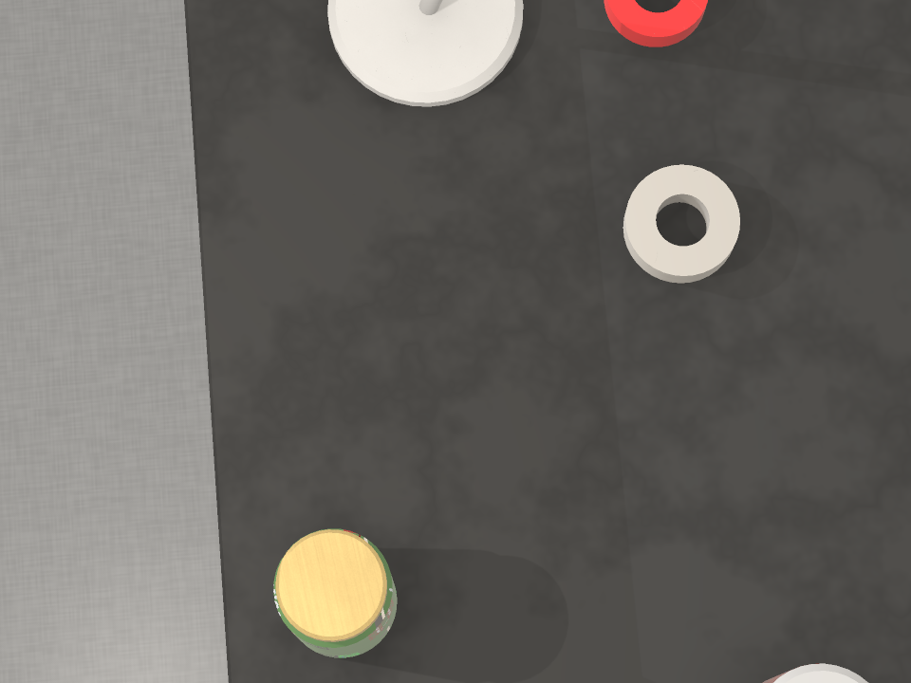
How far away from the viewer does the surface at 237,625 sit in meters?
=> 1.35
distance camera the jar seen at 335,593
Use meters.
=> 1.24
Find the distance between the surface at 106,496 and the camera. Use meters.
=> 2.15
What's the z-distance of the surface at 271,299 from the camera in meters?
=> 1.39
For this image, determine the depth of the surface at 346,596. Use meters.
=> 1.24
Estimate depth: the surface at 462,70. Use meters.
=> 1.40
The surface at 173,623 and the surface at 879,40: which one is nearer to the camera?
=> surface at 879,40
